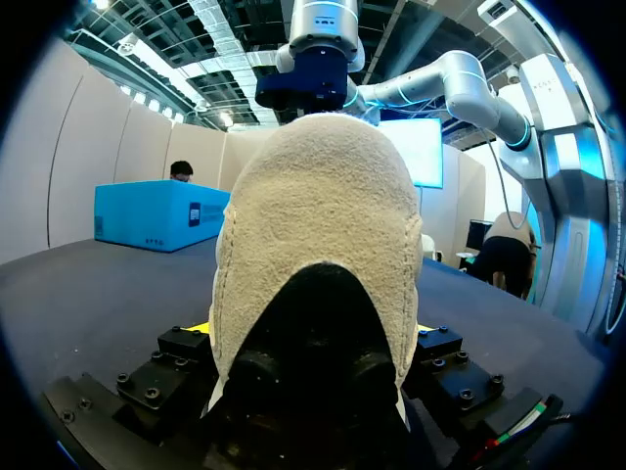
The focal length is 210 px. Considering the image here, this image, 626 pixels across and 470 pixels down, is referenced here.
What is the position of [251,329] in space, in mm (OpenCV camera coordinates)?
(-18, 26, 55)

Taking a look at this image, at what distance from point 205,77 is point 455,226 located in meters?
5.983

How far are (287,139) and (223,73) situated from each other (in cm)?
564.2

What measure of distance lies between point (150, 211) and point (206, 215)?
18.5cm

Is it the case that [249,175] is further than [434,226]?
No

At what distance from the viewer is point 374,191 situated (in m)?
0.062

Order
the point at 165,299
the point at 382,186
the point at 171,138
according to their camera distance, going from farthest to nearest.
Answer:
the point at 171,138, the point at 165,299, the point at 382,186

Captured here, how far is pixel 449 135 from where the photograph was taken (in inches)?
146.81

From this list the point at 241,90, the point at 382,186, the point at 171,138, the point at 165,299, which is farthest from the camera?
the point at 241,90

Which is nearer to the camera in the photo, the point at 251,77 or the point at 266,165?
the point at 266,165

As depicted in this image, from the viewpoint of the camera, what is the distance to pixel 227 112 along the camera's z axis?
4951 millimetres

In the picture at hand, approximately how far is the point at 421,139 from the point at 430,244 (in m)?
0.924

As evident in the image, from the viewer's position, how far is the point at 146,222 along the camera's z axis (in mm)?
321

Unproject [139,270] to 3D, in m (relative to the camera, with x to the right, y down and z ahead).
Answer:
(-0.248, 0.045, 0.219)

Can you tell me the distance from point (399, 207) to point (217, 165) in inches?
112.71

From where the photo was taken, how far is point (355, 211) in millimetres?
61

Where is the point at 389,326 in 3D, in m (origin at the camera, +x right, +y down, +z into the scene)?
(0.024, 0.027, 0.057)

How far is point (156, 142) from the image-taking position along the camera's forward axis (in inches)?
65.24

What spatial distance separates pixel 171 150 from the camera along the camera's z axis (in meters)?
1.921

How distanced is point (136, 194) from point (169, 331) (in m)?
0.412

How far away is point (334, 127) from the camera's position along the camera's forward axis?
0.063 metres

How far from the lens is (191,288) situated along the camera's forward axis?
20.8 centimetres

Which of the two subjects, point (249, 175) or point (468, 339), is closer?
point (249, 175)
